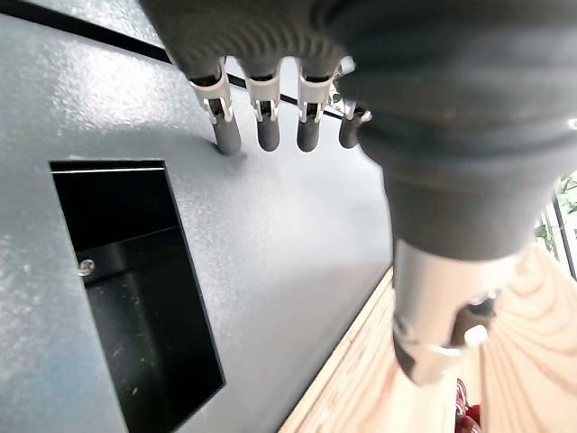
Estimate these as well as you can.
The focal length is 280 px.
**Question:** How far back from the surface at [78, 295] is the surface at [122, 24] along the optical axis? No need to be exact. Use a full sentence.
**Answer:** The difference in camera distance, the surface at [122, 24] minus the surface at [78, 295], is 3 cm.

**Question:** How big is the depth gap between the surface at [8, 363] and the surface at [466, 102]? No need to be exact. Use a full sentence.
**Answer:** In this image, the surface at [8, 363] is behind the surface at [466, 102] by roughly 3 cm.

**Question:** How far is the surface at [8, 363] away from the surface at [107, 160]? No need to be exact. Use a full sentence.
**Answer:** The 3D distance between the surface at [8, 363] and the surface at [107, 160] comes to 7 cm.

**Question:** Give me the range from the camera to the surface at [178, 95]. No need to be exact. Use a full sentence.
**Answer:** In camera coordinates, the surface at [178, 95] has a depth of 14 cm.

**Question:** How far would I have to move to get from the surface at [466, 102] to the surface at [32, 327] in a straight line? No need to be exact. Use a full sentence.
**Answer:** A straight line from the surface at [466, 102] to the surface at [32, 327] would be 12 cm long.

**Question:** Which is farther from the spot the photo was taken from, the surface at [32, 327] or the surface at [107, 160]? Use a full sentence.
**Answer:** Of the surface at [32, 327] and the surface at [107, 160], the one with the larger depth is the surface at [107, 160].

